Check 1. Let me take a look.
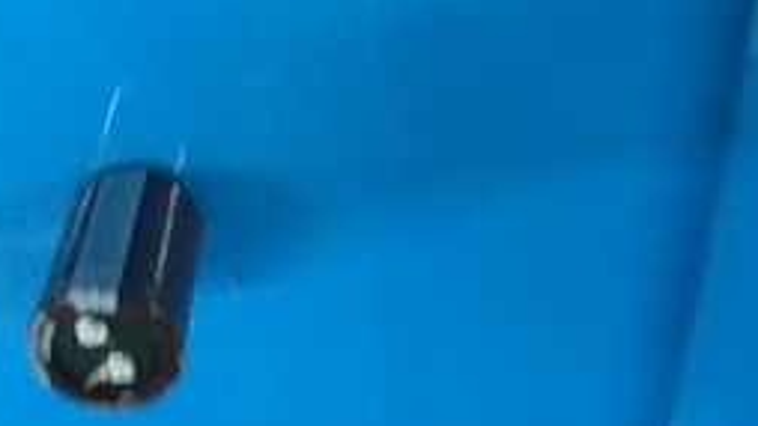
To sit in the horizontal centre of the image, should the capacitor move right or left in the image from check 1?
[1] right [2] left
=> 1
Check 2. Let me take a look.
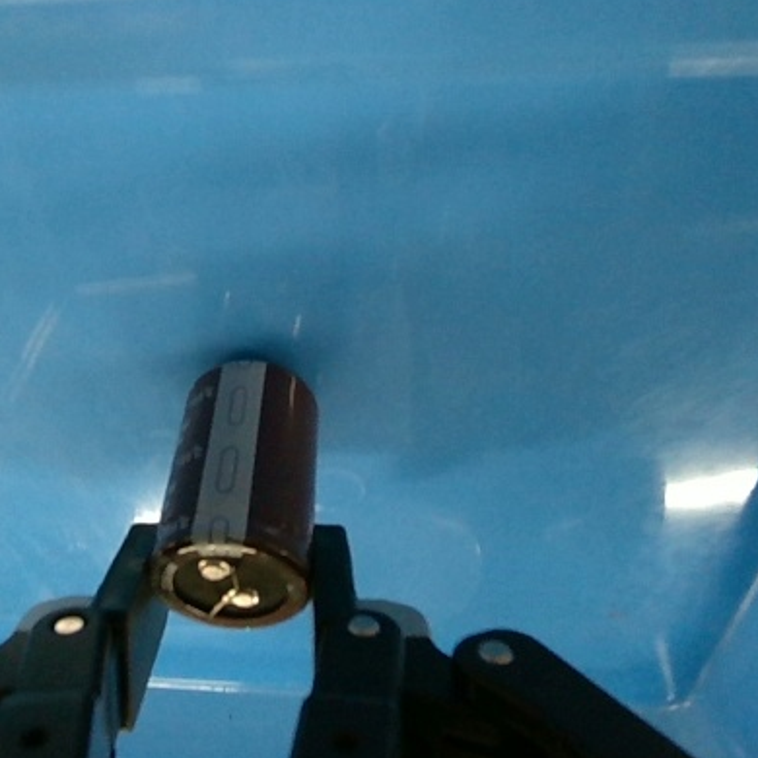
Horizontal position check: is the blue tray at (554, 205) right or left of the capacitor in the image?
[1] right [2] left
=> 1
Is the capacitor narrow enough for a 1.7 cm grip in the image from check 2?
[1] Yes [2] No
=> 2
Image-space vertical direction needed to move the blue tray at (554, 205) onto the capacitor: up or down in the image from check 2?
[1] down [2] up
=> 1
